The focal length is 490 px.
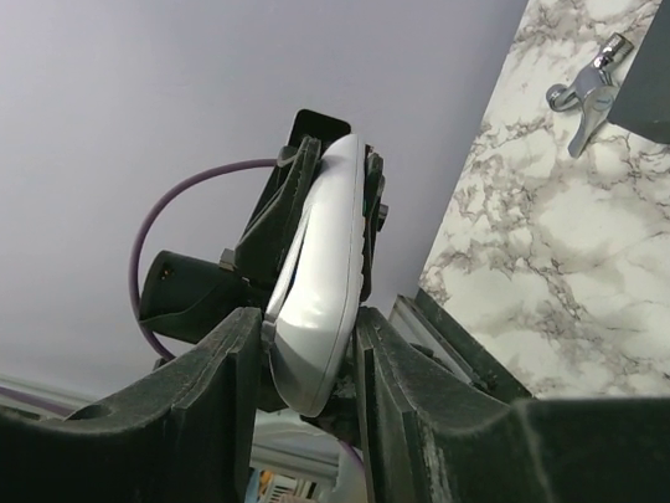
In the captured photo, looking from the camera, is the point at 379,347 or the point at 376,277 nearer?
the point at 379,347

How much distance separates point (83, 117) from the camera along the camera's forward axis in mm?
641

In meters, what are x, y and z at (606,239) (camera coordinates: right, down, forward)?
(0.201, -0.009, 0.362)

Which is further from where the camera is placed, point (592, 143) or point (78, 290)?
point (78, 290)

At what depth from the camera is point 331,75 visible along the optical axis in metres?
0.672

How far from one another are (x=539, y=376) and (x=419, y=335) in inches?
10.07

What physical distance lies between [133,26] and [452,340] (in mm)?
563

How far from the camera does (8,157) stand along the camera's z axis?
2.092 feet

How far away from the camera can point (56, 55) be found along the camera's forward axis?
0.621 metres

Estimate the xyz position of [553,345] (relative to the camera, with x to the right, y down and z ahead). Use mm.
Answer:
(171, 74, 380)

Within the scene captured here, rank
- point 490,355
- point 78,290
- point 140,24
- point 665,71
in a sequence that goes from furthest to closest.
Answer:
point 78,290
point 140,24
point 490,355
point 665,71

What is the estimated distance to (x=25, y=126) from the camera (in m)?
0.633

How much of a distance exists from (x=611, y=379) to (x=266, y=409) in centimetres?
25.4

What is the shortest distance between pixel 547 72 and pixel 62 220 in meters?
0.639

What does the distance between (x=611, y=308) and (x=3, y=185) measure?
720mm

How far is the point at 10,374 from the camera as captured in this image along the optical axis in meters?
0.697

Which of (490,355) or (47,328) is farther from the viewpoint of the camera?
(47,328)

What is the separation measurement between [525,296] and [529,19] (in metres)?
0.386

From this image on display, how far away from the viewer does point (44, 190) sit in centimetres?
65.2

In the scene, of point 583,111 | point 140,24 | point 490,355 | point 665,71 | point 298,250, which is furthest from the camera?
point 140,24

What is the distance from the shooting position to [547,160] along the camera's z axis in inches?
18.61

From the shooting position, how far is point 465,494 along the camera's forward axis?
5.0cm

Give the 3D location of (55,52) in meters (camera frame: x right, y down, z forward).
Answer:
(-0.363, -0.257, 0.621)
